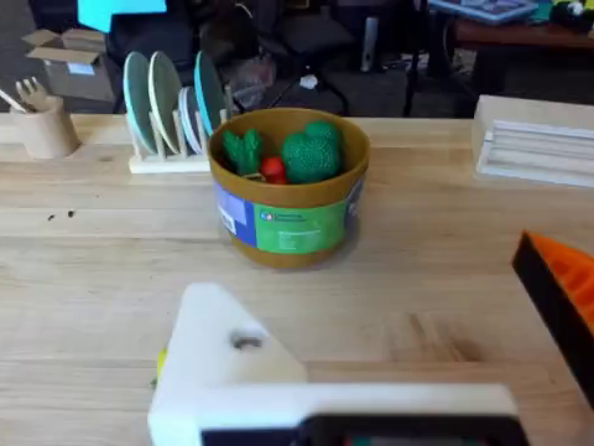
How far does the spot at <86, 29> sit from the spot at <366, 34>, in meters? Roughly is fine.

1.8 m

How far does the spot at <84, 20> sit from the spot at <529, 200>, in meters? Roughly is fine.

1.8 m

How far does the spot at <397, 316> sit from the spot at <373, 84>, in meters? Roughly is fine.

2.9 m

